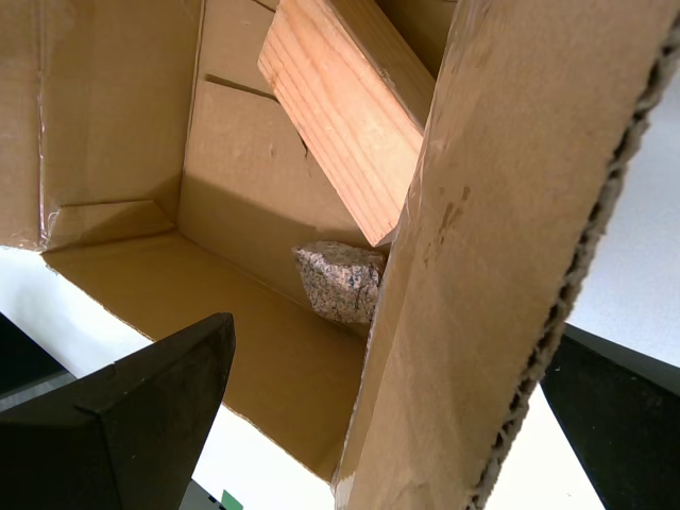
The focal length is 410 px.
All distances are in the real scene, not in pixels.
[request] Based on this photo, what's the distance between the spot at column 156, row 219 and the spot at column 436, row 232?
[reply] approx. 28.6cm
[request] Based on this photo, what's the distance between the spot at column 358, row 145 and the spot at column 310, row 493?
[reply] approx. 27.8cm
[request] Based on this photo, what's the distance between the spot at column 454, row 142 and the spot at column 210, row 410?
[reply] approx. 7.9cm
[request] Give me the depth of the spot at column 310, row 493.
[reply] approx. 32.7cm
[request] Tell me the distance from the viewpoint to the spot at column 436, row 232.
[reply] approx. 9.0cm
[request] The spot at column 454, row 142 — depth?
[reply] approx. 8.8cm
